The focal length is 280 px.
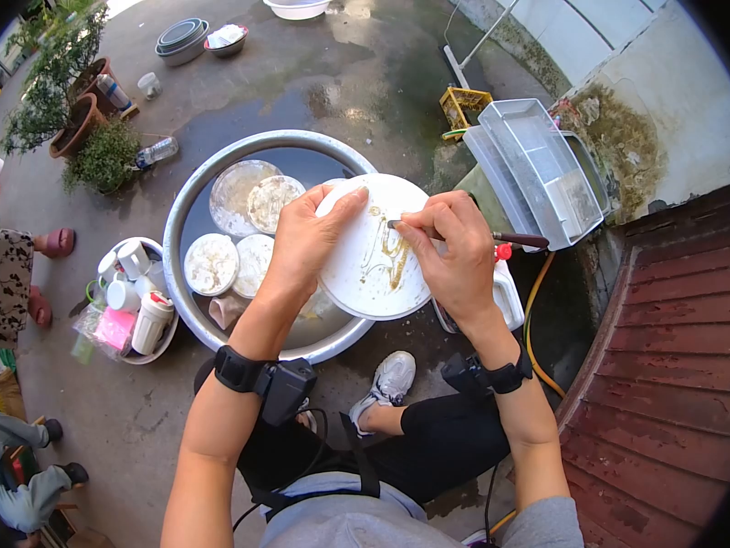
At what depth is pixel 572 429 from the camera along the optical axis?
1.627 ft

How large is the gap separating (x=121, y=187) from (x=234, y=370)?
946mm

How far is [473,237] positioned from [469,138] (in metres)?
0.381

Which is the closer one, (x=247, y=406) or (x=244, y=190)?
(x=247, y=406)

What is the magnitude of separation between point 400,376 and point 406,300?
449mm

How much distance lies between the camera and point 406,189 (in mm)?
278

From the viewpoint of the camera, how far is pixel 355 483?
0.364 m

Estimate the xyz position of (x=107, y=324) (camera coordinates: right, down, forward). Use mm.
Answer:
(-648, 121, 474)

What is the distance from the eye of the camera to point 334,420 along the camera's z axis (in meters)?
0.690

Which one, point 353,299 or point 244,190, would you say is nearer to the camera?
point 353,299

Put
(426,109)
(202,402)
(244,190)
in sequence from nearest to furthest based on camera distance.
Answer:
(202,402) → (244,190) → (426,109)

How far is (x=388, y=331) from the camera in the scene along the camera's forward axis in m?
0.730

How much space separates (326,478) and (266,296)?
348 mm

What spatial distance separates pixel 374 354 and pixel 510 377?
0.497 m

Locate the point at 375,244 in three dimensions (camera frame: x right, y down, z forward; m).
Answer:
(0.010, -0.029, 0.272)

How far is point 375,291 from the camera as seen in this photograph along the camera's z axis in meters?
0.274

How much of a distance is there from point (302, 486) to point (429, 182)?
0.826 metres

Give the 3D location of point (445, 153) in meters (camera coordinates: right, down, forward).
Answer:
(0.267, -0.398, 0.840)

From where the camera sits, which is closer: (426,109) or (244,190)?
(244,190)

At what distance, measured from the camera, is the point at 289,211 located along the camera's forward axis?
0.250m

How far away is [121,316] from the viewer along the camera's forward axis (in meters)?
0.517

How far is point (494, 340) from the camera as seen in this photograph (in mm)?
252

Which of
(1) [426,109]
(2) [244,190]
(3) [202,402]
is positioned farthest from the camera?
(1) [426,109]
